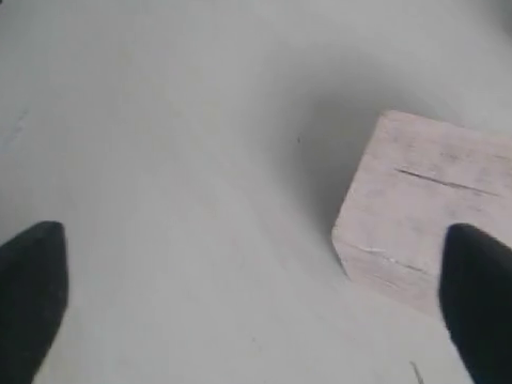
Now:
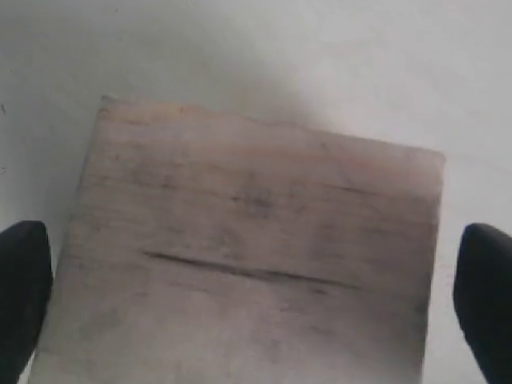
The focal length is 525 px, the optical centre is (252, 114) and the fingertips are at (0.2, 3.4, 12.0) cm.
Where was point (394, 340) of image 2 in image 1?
out of view
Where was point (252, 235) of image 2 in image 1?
[448, 169]
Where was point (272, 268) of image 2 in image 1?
[456, 182]
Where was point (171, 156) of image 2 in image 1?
[412, 134]
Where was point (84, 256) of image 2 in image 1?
[368, 168]
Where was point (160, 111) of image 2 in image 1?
[409, 117]
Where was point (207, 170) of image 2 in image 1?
[429, 142]
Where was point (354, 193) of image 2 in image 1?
[499, 158]
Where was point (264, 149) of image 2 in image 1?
[457, 136]
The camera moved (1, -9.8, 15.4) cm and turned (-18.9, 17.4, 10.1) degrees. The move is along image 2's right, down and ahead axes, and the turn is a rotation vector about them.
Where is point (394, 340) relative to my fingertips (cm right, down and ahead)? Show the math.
Match in image 1: out of view, so can't triangulate
Depth by eye ≈ 10.9 cm
Right of the camera = (x - centre x) · depth / focal length = (394 - 252) · 10.9 / 525 = 2.9 cm
Down from the camera = (y - centre y) · depth / focal length = (340 - 114) · 10.9 / 525 = 4.7 cm
Offset = (right, down, depth) - fingertips = (2.9, 4.7, 10.9) - (0.2, 3.4, 12.0) = (2.7, 1.3, -1.1) cm
If I closed now, would that point be between the fingertips? maybe
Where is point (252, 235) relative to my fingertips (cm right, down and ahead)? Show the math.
Match in image 1: (448, 169)
Lens distortion: small
Corrected for the turn = (448, 169) rotated by (18.9, -17.4, -10.1) degrees = (274, -25)
Disparity in y = -25 - 235 = -260 px
Pixels from centre = -25 - 114 = -139 px
Depth = (focal length · move down - pixels from centre · move ahead) / disparity = (525 · (-9.8) - (-139) · 15.4) / (-260) = (-5145 - (-2140.6)) / (-260) = -3004.4 / (-260) = 11.6 cm
Right of the camera = (x - centre x) · depth / focal length = (252 - 252) · 11.6 / 525 = 0.0 cm
Down from the camera = (y - centre y) · depth / focal length = (235 - 114) · 11.6 / 525 = 2.7 cm
Offset = (right, down, depth) - fingertips = (0.0, 2.7, 11.6) - (0.2, 3.4, 12.0) = (-0.2, -0.7, -0.4) cm
If I closed now, would that point be between the fingertips? yes
